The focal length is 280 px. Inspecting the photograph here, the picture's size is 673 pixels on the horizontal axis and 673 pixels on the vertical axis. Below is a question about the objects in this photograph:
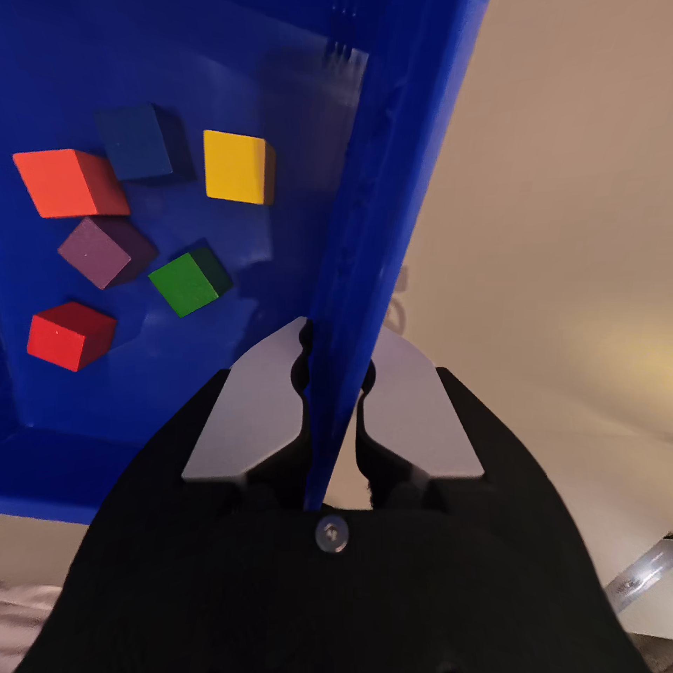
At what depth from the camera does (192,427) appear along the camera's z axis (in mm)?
75

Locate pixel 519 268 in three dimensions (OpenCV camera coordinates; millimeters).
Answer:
(110, -41, 169)

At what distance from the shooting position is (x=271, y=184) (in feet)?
0.454

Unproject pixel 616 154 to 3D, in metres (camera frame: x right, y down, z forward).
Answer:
(0.145, -0.094, 0.147)

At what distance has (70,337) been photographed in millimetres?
148

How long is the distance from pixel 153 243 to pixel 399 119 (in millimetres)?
140

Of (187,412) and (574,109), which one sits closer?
(187,412)

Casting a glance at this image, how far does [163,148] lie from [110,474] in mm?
201

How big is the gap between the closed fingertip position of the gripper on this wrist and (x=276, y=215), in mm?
66

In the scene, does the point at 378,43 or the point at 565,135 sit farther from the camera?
the point at 565,135

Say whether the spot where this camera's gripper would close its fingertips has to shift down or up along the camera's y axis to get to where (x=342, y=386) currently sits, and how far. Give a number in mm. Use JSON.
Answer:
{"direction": "down", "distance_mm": 23}

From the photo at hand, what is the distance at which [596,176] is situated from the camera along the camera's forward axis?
150 millimetres

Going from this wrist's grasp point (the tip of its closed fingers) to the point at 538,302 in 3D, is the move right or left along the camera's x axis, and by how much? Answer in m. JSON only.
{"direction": "right", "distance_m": 0.128}

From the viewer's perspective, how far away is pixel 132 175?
12.4 centimetres

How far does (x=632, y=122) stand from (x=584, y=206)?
0.130 feet

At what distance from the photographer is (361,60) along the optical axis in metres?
0.124

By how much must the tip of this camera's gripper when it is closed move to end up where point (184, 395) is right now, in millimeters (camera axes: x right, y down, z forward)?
(-103, 47, 47)

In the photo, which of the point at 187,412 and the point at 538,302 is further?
the point at 538,302

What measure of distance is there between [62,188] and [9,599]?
0.446 m

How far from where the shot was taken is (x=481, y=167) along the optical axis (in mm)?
147

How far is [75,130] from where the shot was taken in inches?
5.22

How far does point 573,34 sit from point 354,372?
18.4 centimetres

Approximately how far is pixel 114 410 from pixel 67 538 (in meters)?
0.169

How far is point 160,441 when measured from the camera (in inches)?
2.80

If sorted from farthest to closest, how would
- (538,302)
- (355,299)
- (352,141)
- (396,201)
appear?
(538,302), (352,141), (355,299), (396,201)

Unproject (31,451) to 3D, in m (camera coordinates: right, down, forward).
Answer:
(-0.200, 0.075, 0.185)

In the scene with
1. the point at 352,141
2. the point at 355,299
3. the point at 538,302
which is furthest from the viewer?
the point at 538,302
